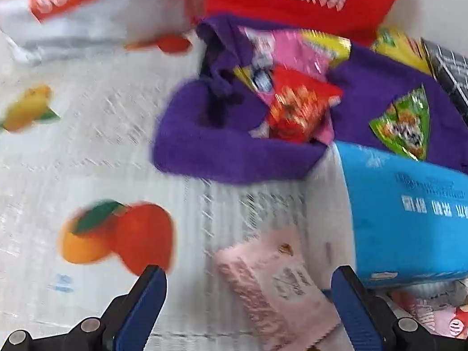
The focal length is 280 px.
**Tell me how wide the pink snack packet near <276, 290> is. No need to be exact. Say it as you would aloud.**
Four centimetres

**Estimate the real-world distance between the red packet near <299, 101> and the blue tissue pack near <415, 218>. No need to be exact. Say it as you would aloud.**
Twelve centimetres

